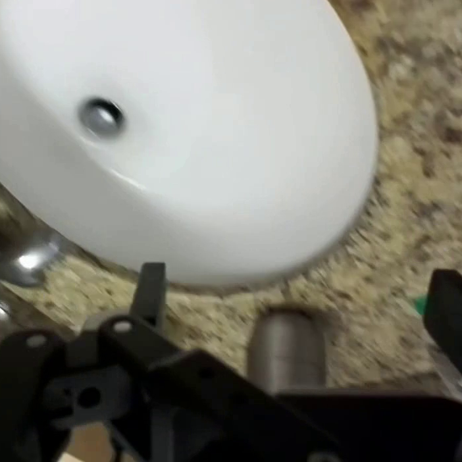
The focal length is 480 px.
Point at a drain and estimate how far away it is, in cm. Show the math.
Location: (99, 114)
Edge pixels: (84, 102), (120, 133)
Span in the image = sqrt((120 - 84)^2 + (133 - 102)^2) = 48 px
Actual span: about 3.9 cm
Distance = focal length * actual span / span in the image = 480 * 3.9 / 48 = 39.0 cm
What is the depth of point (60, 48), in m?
0.372
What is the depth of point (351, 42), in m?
0.328
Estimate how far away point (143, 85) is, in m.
0.383
